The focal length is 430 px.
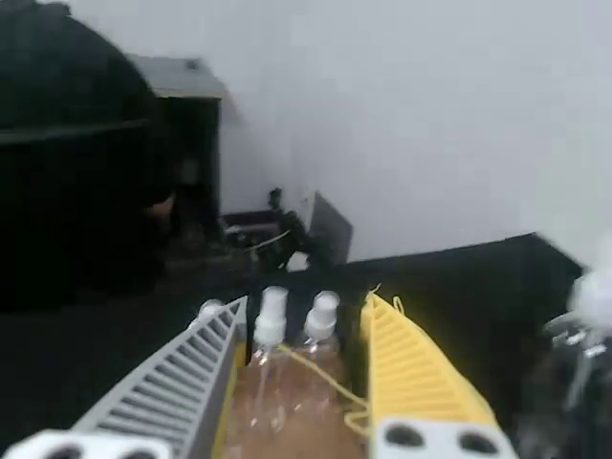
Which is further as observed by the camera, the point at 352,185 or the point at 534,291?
the point at 352,185

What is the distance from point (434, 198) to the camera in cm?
104.7

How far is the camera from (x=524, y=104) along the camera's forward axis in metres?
0.772

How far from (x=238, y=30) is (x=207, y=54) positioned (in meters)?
0.152

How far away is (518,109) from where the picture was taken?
0.785m

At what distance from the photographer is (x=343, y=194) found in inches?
57.93

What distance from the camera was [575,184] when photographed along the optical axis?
0.715m

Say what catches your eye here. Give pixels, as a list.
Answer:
- capped bottles (270, 330)

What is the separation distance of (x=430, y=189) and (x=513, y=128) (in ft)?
0.917

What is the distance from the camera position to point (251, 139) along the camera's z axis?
76.62 inches

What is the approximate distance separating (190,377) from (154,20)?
181.0 centimetres

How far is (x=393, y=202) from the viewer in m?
1.214

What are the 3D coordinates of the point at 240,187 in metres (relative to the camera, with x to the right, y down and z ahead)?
(-0.293, -0.196, 2.312)

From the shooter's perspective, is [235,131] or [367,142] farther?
[235,131]

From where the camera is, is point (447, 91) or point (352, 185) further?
point (352, 185)

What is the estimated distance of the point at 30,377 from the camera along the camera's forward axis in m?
0.424

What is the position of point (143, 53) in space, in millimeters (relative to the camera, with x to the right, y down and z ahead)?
(-585, -661, 1685)

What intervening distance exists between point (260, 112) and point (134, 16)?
1.917 feet
